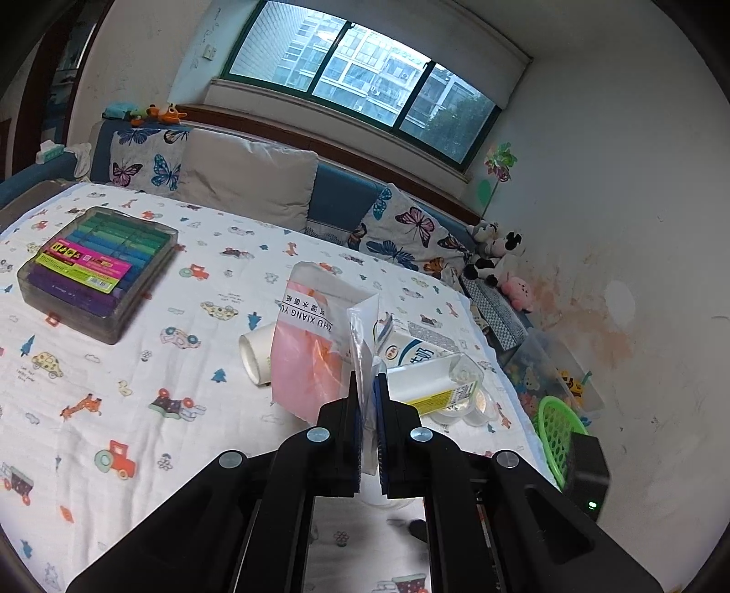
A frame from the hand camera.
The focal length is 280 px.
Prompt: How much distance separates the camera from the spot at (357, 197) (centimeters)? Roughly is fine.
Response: about 123cm

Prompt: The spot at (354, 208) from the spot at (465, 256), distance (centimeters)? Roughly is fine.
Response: about 64cm

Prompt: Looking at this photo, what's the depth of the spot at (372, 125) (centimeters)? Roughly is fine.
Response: about 171cm

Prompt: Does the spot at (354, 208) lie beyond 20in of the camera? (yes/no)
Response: yes

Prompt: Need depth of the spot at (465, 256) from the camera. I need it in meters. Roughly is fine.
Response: about 1.42m

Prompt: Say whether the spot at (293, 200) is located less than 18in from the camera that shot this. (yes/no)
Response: no

